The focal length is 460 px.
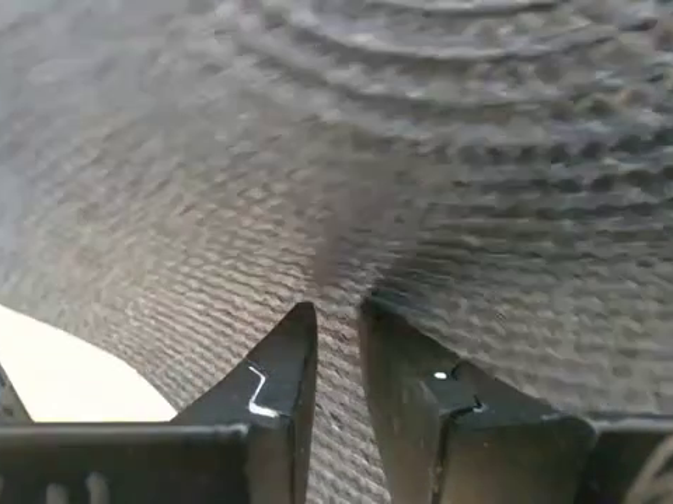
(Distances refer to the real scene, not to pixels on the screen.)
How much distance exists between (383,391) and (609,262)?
0.04m

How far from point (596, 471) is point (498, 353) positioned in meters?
0.05

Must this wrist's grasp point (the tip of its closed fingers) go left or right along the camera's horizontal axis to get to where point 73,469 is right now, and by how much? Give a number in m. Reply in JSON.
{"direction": "left", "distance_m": 0.021}

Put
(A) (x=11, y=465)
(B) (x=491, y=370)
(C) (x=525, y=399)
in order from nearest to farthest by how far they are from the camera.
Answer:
(A) (x=11, y=465), (C) (x=525, y=399), (B) (x=491, y=370)

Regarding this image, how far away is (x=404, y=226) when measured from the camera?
3.30 inches

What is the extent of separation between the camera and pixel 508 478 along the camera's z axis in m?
0.05

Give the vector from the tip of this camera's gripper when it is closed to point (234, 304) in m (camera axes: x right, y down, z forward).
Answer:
(-0.027, -0.005, 0.002)

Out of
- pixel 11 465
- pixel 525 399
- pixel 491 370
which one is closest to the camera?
pixel 11 465

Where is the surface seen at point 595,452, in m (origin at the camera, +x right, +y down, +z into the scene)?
(0.021, 0.016, 0.038)

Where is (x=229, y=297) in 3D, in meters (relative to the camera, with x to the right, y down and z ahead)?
(-0.027, 0.011, 0.111)

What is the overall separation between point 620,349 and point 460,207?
0.112ft

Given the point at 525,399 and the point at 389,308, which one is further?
the point at 389,308

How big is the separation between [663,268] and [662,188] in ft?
0.04

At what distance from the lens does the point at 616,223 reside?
2.76 inches

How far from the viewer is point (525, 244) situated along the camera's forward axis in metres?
0.08

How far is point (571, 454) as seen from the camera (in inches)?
1.60

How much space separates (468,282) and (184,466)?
0.205ft

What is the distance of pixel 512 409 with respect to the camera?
62 mm

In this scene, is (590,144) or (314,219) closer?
(590,144)

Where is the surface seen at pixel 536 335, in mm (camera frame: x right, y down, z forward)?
(34, 14, 82)

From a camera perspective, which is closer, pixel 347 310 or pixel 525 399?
pixel 525 399

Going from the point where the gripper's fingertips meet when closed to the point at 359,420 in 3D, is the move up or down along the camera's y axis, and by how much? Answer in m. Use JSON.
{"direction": "down", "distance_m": 0.021}

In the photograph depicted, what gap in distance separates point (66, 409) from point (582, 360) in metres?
0.21

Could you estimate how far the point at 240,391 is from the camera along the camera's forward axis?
6.4 centimetres

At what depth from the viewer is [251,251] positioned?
0.334ft

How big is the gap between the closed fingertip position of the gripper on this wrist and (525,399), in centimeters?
5.0

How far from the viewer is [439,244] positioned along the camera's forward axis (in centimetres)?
8.3
